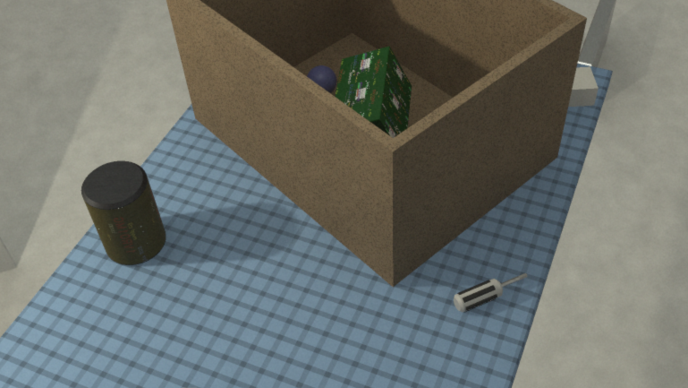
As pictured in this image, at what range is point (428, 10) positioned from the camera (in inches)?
42.43

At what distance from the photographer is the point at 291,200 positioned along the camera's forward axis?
102.6 cm

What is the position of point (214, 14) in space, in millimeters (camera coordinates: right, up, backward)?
(-149, 206, -928)

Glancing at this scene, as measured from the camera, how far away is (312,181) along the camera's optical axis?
3.097ft

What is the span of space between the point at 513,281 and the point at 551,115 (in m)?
0.21

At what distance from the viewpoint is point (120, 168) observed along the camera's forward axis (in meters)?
0.92

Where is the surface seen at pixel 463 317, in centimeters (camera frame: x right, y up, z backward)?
(13.3, -13.7, -89.7)

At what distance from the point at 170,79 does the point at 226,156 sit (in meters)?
1.63

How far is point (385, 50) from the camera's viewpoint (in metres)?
1.01

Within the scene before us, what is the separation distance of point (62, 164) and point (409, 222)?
1.77 meters

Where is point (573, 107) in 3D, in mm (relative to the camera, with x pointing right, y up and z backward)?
(320, 121, -1118)

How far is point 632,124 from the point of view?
239.5 centimetres

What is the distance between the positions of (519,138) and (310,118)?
255 mm

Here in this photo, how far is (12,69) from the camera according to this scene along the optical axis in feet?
8.88

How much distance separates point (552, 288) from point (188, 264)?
1.27 metres

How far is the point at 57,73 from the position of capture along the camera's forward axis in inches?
105.57

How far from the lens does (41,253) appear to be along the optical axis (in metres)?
2.17

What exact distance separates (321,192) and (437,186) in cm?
14.6
